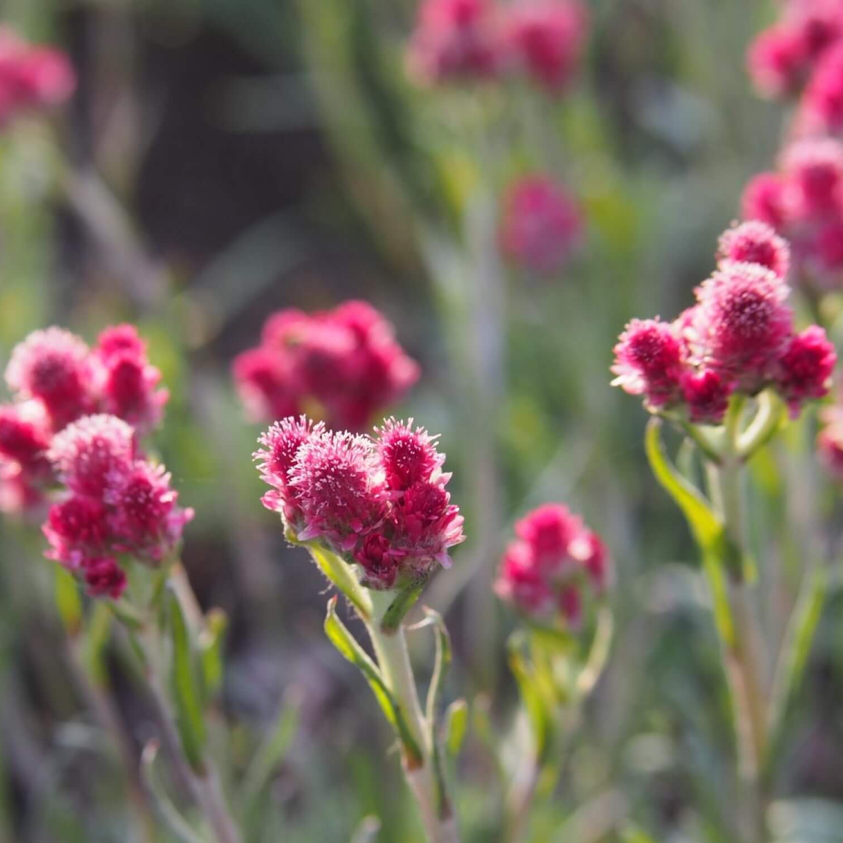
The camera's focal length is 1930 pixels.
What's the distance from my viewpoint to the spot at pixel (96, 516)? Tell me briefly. It's about 8.3 in away.
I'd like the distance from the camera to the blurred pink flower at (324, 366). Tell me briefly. The depth is 10.9 in.
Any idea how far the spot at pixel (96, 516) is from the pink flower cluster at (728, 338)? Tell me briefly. 2.8 in or so.
